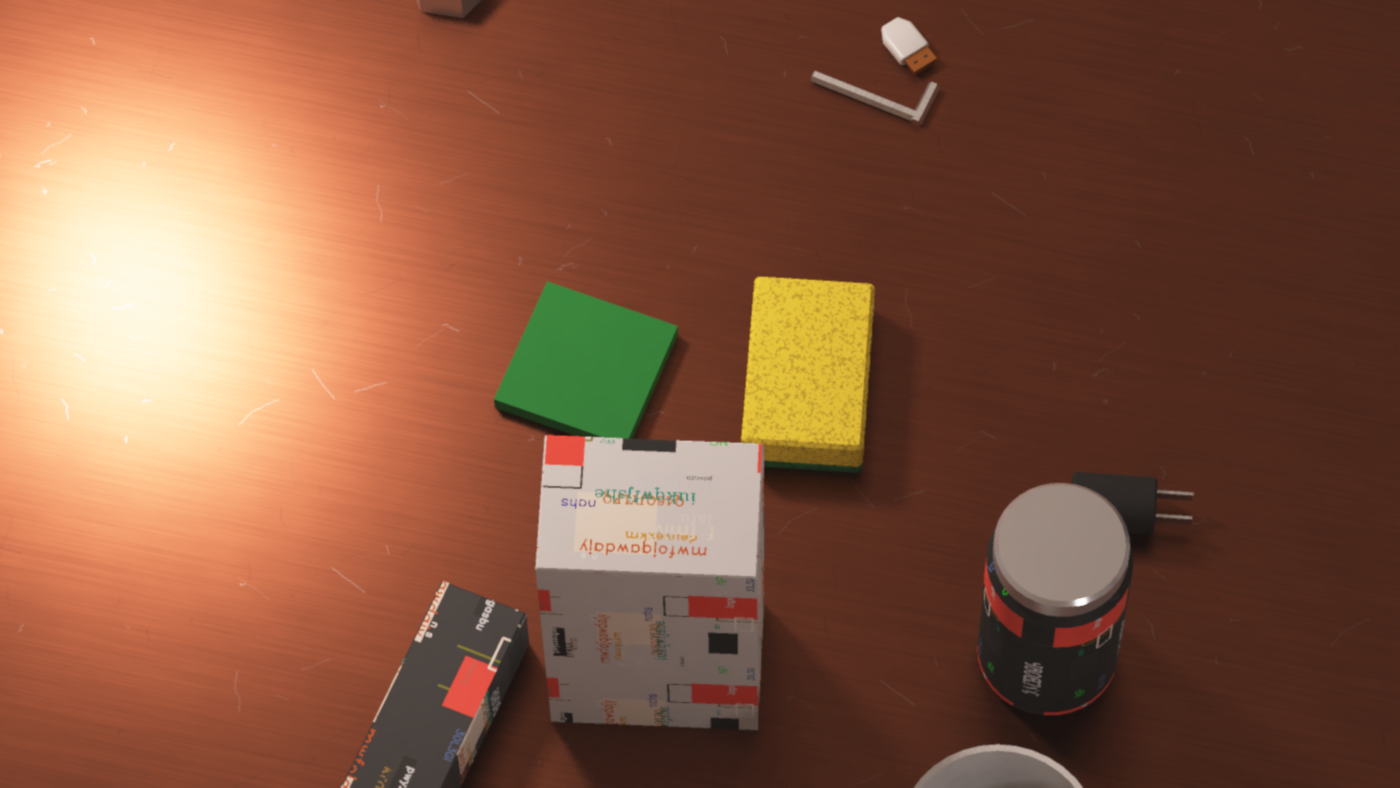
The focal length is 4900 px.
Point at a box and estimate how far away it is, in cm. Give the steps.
Position in the image: (652, 581)
Opposite edges: (536, 578), (763, 587)
Apparent span = sqrt((763 - 536)**2 + (587 - 578)**2) = 227 px
Physical span ~ 10.1 cm
Distance = focal length * physical span / apparent span = 4900 * 10.1 / 227 = 218.0 cm
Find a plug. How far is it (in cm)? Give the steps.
Position in the image: (907, 45)
Opposite edges: (889, 22), (926, 68)
Apparent span = sqrt((926 - 889)**2 + (68 - 22)**2) = 59 px
Physical span ~ 3.1 cm
Distance = focal length * physical span / apparent span = 4900 * 3.1 / 59 = 257.5 cm
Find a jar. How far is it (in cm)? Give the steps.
Position in the image: (1054, 599)
Opposite edges: (983, 590), (1126, 608)
Apparent span = sqrt((1126 - 983)**2 + (608 - 590)**2) = 144 px
Physical span ~ 6.6 cm
Distance = focal length * physical span / apparent span = 4900 * 6.6 / 144 = 224.6 cm
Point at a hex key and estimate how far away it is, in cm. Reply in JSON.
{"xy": [880, 101], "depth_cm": 247.1}
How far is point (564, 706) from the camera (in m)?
2.312
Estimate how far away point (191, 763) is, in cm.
232.4
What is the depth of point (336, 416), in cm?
240.3
